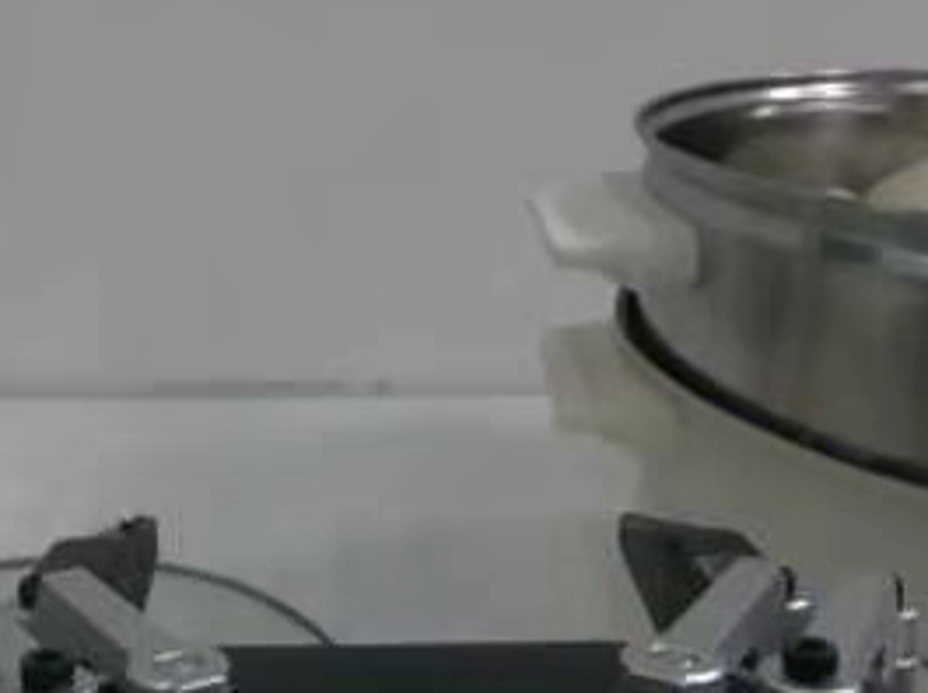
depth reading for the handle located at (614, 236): 360 mm.
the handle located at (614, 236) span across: 41 mm.
